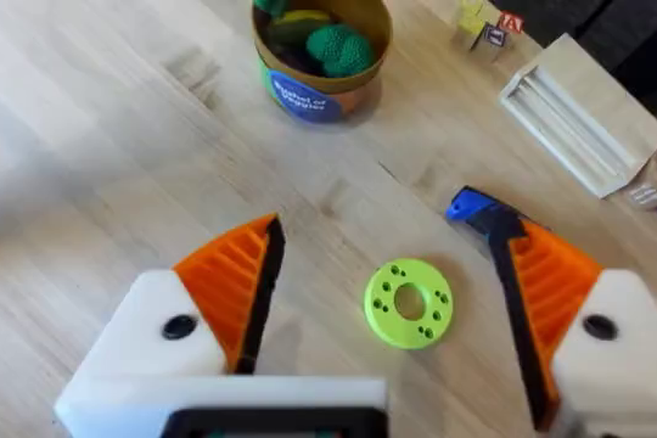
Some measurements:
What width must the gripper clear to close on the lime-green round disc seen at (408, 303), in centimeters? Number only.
8.8
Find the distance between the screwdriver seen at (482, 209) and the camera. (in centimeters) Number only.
47.5
